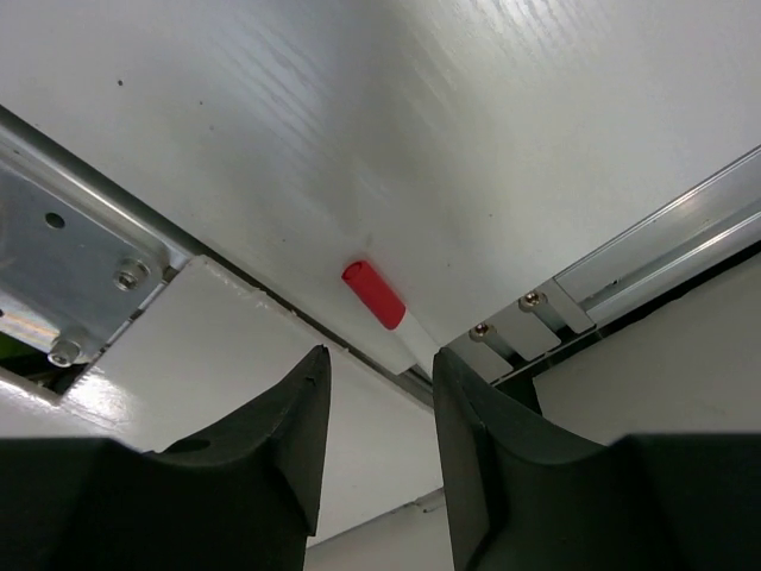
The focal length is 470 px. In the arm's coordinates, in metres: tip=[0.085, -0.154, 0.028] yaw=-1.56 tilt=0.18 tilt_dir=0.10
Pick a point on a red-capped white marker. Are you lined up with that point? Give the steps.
Red-capped white marker: pixel (360, 276)
Going straight down, the gripper lands at: (383, 270)
Offset right in the image ≈ -0.009 m
Offset up in the image ≈ 0.001 m
Image right, in the arm's axes = (cos(yaw), sin(yaw)) = (cos(-1.56), sin(-1.56)) = (0.011, -1.000)
Image up, in the arm's axes = (-sin(yaw), cos(yaw)) = (1.000, 0.011)
Move = offset right × image right + offset up × image up = -0.009 × (0.011, -1.000) + 0.001 × (1.000, 0.011) = (0.001, 0.009) m
Target = tip + move = (0.085, -0.154) + (0.001, 0.009) = (0.086, -0.145) m
Distance to move = √(0.001² + 0.009²) = 0.009 m
Lined up (within 0.02 m)? 0.009 < 0.02, so yes
